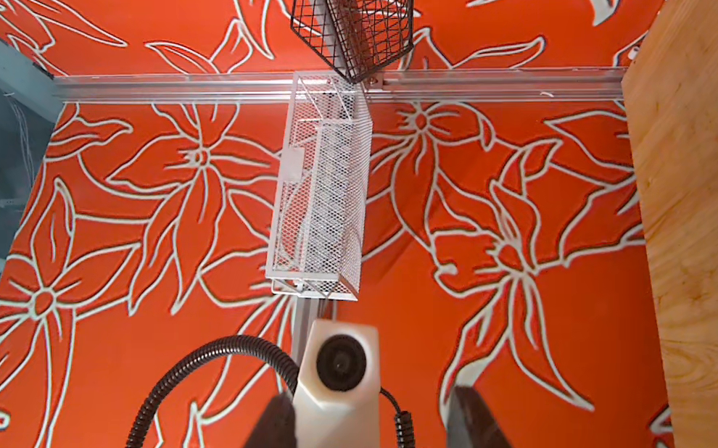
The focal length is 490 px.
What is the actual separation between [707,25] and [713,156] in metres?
0.111

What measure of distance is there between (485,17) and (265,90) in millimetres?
366

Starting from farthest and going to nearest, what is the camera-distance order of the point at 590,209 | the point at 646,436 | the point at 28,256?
1. the point at 28,256
2. the point at 590,209
3. the point at 646,436

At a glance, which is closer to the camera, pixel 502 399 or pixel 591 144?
pixel 502 399

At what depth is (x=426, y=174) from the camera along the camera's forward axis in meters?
0.706

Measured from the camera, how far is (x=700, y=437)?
476mm

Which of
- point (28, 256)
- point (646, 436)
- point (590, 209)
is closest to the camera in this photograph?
point (646, 436)

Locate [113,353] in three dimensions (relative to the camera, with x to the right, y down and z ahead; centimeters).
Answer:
(-33.5, 15.7, 71.4)

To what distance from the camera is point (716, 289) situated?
0.427 meters

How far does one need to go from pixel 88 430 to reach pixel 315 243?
1.248 ft

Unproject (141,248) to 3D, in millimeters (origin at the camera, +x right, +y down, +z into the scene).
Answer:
(-322, 27, 750)

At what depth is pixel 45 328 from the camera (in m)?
0.739

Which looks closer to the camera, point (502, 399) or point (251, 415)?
point (502, 399)

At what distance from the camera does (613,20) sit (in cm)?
57.2

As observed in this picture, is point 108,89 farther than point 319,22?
Yes

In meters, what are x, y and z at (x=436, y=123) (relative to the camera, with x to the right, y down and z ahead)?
(0.117, -0.145, 0.722)

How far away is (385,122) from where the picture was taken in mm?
735

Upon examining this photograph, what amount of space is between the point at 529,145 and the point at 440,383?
0.325 metres

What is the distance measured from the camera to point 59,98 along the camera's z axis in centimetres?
84.4

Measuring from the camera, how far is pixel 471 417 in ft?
0.295

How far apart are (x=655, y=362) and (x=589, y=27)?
1.273ft

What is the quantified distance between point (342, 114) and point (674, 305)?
0.453 meters

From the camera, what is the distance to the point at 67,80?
0.824m
